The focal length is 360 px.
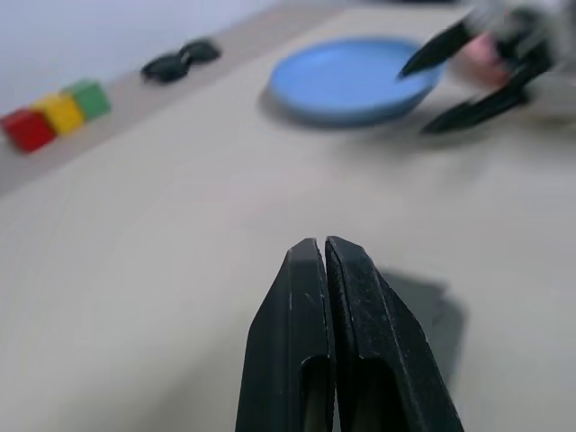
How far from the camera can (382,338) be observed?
60mm

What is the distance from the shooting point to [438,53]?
282 mm

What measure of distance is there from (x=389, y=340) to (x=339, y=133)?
30.0cm

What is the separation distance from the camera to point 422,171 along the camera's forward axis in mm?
281

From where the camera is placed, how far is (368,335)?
60 millimetres

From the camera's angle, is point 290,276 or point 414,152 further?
point 414,152

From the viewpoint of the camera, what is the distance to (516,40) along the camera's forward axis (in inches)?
9.76

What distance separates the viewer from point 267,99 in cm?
43.0

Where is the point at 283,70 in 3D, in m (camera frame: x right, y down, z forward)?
(-0.006, -0.190, 0.457)

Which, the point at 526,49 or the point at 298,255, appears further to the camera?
the point at 526,49

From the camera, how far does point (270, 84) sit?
46.4 centimetres

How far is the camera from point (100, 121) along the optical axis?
0.489 m

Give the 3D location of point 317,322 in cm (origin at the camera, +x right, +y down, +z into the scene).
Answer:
(0.5, 1.9, 6.3)

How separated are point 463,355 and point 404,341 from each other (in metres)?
0.137

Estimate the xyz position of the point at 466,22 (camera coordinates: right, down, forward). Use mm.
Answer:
(135, -149, 266)

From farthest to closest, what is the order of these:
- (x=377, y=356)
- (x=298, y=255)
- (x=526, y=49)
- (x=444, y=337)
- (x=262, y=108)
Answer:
1. (x=262, y=108)
2. (x=526, y=49)
3. (x=444, y=337)
4. (x=298, y=255)
5. (x=377, y=356)

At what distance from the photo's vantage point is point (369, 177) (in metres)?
0.287

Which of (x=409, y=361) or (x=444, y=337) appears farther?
(x=444, y=337)

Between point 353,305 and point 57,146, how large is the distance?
0.516 metres

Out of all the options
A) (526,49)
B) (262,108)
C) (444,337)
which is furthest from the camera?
(262,108)

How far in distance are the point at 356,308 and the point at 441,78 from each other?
15.11 inches

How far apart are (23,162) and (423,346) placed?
52.8 centimetres

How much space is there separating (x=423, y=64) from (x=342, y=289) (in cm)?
28.2
